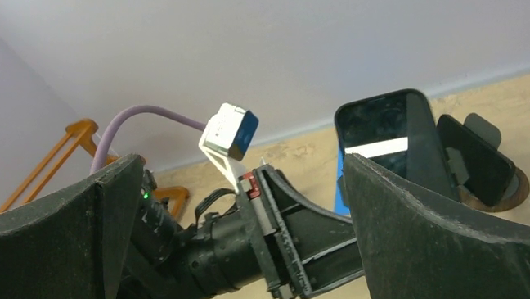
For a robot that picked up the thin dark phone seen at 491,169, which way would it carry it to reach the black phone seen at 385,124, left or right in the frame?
left
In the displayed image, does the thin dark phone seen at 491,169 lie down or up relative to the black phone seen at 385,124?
down
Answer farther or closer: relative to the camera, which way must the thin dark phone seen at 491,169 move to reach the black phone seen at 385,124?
closer
